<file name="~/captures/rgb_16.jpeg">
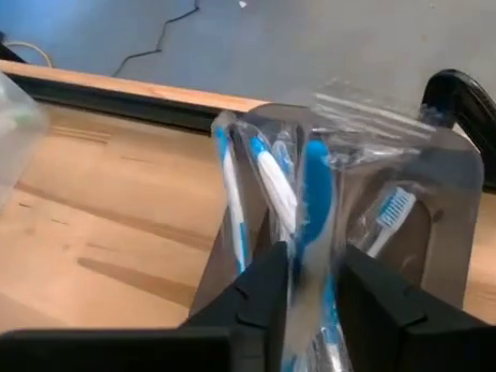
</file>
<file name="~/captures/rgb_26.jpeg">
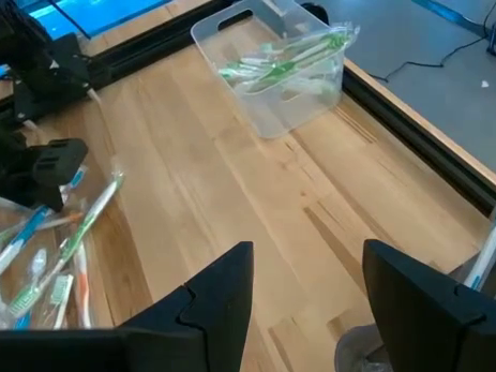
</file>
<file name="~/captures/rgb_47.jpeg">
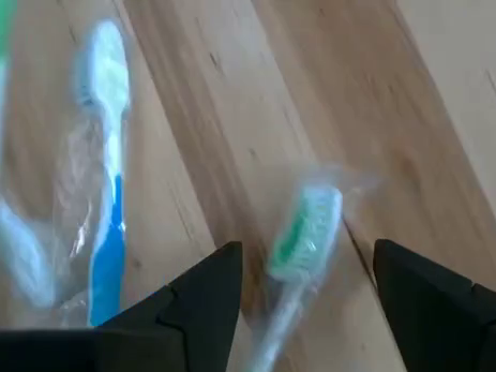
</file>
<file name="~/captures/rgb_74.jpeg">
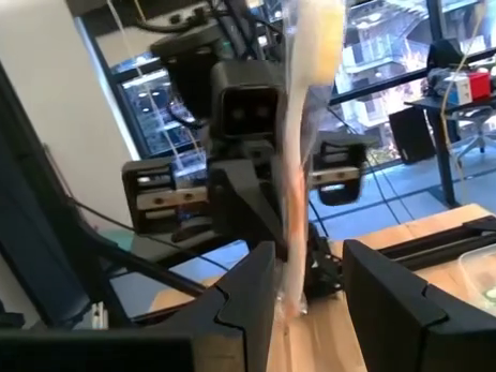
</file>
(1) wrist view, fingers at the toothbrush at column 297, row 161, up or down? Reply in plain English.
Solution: It's up.
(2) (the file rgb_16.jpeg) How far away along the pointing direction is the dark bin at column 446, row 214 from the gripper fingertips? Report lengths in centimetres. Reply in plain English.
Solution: 11.5 centimetres along the approach axis.
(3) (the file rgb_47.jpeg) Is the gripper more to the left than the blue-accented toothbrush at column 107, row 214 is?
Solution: no
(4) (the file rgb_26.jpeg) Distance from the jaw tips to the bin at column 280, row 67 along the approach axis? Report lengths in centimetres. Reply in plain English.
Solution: Around 36.6 centimetres to go.
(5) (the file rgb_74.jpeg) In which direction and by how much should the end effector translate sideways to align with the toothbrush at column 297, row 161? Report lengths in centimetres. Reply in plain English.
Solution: 0.3 centimetres to the left, approximately.
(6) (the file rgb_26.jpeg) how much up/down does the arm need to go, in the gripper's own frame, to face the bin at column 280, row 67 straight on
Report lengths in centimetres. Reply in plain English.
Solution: Around 5.2 centimetres up, I think.
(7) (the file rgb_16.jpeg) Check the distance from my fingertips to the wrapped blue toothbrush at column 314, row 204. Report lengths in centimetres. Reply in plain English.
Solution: Close to 2.8 centimetres.
